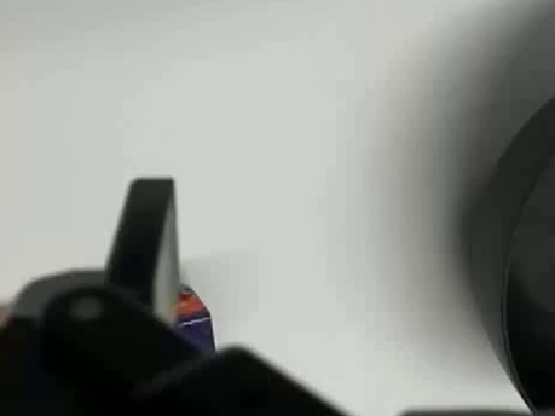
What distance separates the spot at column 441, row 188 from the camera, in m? 0.363 m
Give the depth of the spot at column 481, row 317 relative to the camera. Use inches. 14.4 in
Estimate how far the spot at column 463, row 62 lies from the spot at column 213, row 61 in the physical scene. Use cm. 10.3 cm
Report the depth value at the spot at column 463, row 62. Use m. 0.355 m
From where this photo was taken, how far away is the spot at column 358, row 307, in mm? 363 mm
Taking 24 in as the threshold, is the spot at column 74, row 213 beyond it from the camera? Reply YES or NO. NO
